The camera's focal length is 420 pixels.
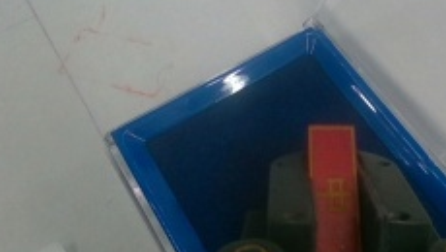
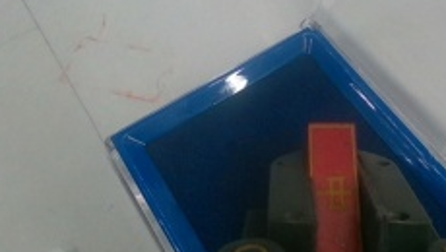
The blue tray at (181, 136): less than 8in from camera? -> Yes.
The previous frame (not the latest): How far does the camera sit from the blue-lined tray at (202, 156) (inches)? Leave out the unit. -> 5.4
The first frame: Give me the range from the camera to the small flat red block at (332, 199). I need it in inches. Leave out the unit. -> 3.5
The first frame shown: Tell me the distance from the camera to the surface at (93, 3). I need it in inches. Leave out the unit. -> 7.7
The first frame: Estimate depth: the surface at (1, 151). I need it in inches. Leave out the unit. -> 6.6
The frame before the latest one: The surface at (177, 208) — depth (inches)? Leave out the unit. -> 5.2
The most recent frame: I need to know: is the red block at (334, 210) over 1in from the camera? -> Yes.
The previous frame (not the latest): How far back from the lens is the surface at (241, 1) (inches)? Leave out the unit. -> 7.4
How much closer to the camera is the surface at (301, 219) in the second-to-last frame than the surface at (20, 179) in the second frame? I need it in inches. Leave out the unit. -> 3.5
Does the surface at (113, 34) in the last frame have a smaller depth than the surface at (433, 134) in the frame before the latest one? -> No.
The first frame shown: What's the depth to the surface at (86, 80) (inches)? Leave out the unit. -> 7.0
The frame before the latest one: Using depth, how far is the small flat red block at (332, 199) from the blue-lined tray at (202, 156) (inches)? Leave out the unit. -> 2.3
